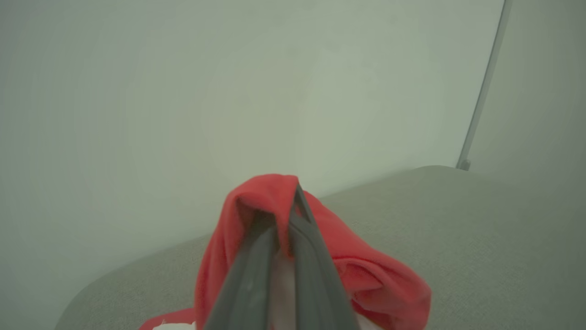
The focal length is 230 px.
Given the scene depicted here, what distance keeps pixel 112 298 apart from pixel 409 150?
70.7 cm

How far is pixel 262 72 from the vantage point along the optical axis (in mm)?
382

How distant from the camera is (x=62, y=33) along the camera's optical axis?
251 mm

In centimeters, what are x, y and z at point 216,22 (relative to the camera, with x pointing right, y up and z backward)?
(-11.0, 23.3, -31.8)

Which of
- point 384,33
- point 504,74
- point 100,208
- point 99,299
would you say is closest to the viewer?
point 99,299

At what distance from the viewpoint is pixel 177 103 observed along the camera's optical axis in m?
0.34

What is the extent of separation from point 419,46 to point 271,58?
362 millimetres

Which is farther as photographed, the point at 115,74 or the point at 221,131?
the point at 221,131

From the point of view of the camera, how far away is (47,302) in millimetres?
371

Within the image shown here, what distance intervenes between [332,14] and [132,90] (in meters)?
0.34

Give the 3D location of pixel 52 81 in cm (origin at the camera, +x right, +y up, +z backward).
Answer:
(-30.4, 12.9, -26.6)

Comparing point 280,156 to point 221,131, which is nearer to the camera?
point 221,131

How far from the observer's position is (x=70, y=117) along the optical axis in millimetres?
290

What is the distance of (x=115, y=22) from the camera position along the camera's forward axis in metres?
0.27

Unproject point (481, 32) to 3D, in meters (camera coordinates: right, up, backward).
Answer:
(0.524, 0.420, -0.588)

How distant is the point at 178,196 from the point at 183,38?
254mm

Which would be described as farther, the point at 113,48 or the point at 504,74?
the point at 504,74

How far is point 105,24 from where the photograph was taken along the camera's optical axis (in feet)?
0.87

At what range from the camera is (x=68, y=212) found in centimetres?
33.4

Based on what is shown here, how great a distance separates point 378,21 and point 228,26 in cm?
28.9

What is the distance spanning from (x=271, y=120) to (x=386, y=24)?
29.9cm

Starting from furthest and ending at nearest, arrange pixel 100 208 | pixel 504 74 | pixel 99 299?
pixel 504 74 > pixel 100 208 > pixel 99 299

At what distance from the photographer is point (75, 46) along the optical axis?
262mm
